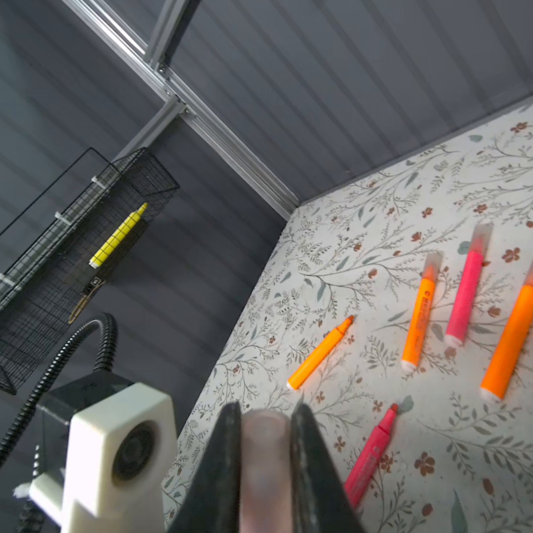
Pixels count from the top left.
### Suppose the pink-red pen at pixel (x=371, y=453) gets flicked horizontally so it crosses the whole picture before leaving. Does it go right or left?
left

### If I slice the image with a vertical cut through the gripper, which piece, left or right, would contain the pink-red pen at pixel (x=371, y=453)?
right

